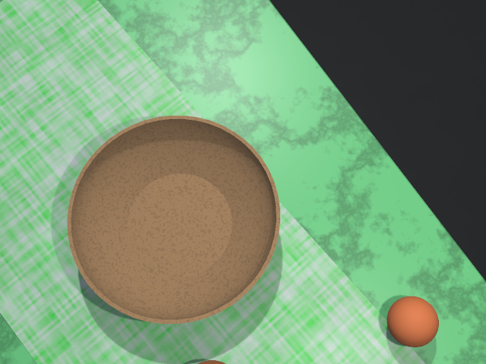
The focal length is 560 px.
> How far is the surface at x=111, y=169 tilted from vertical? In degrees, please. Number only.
42
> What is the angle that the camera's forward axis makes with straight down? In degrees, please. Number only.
15
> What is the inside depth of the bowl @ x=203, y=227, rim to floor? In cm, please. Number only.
4.7
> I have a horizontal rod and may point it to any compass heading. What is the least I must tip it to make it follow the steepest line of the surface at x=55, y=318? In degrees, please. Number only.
0
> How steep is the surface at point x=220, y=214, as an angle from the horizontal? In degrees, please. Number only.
0
